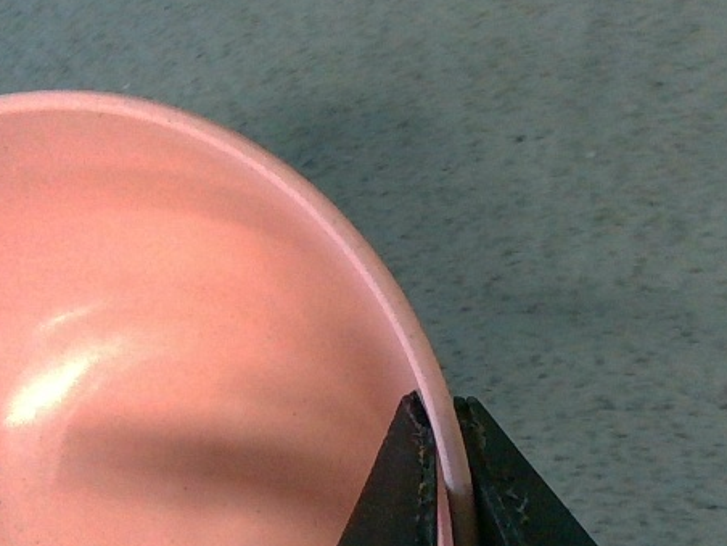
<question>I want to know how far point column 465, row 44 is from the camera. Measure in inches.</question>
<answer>11.2 in.</answer>
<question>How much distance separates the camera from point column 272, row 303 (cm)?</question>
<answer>13.1 cm.</answer>
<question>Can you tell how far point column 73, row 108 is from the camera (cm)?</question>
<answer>9.2 cm.</answer>
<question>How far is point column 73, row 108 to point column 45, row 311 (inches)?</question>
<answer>2.6 in.</answer>
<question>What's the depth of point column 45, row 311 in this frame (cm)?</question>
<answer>14.1 cm.</answer>
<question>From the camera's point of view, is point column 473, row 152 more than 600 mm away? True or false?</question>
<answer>False.</answer>
